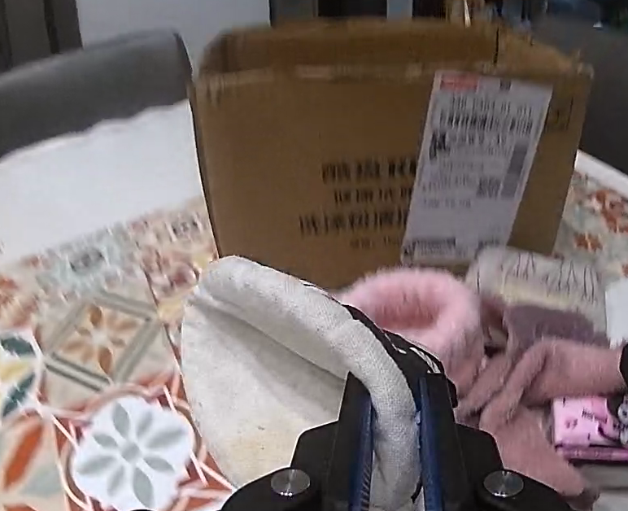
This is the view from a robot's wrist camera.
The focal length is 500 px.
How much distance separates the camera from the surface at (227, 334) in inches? 5.9in.
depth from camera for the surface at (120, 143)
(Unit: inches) 22.9in.
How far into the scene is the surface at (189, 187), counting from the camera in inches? 18.6in.
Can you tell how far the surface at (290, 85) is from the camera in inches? 9.7in.
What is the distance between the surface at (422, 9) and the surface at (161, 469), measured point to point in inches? 107.9in.
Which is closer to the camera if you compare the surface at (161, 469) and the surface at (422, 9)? The surface at (161, 469).
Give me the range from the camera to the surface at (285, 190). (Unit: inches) 11.1in.
